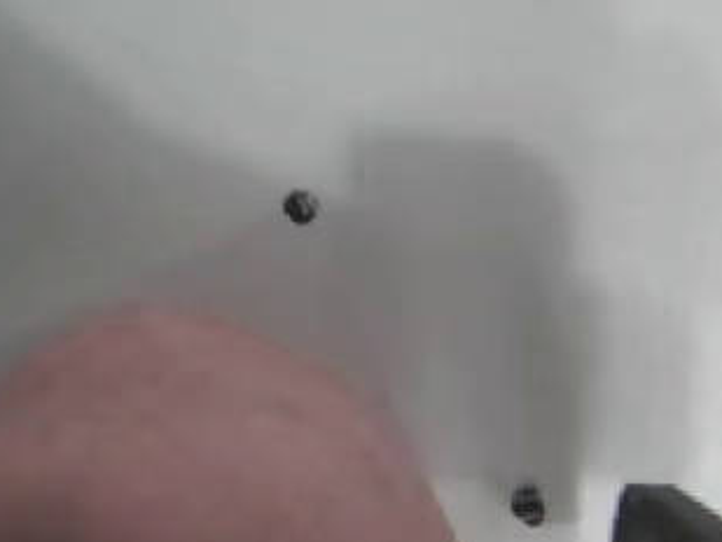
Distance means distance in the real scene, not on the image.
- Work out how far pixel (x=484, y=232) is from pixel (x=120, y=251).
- approximately 43 millimetres
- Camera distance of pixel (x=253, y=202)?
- approximately 140 millimetres
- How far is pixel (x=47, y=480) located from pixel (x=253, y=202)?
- approximately 44 millimetres
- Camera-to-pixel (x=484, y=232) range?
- approximately 145 millimetres
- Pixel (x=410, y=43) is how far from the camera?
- approximately 140 millimetres
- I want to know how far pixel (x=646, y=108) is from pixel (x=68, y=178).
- approximately 68 millimetres
